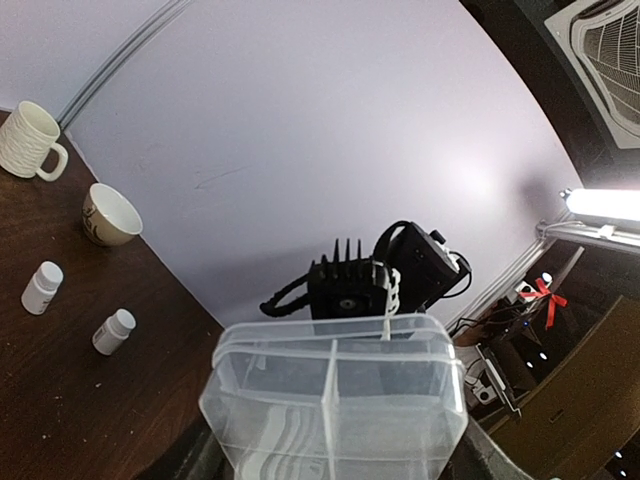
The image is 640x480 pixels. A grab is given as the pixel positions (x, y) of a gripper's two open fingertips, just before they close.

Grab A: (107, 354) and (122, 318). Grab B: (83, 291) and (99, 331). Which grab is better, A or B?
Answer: A

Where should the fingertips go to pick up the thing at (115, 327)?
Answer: [[96, 318], [128, 349]]

